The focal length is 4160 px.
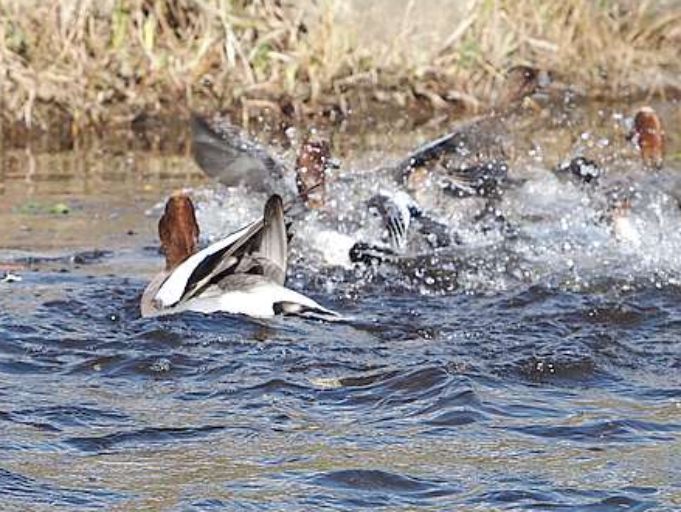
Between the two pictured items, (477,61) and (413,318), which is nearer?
(413,318)

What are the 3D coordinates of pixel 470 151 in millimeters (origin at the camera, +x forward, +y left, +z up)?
(16706, -523, 420)

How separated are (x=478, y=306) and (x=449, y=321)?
1.71 feet

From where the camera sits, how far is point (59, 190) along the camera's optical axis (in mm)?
19046

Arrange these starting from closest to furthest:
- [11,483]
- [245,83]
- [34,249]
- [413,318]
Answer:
[11,483]
[413,318]
[34,249]
[245,83]

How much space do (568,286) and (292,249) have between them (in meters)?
1.76

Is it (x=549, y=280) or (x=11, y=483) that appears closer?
(x=11, y=483)

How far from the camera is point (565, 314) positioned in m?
13.3

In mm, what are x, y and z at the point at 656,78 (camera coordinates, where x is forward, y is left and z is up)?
(26572, -2021, 1134)

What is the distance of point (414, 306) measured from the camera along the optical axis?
1401 cm

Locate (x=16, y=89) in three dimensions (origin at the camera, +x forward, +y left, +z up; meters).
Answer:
(22.03, 1.72, 0.88)

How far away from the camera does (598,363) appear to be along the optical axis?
1187 cm

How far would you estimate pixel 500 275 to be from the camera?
14.7m

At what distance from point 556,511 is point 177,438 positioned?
1616 mm

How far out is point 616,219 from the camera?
51.9 feet

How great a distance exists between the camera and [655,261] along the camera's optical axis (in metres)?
14.9

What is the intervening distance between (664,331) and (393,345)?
0.90 m

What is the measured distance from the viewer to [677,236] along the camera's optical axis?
50.6 feet

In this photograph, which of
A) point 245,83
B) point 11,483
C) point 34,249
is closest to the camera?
point 11,483

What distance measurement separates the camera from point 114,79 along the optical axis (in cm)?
2253

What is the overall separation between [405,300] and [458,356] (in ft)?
7.33

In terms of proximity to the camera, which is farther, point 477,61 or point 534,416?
point 477,61

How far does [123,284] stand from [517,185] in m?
2.43
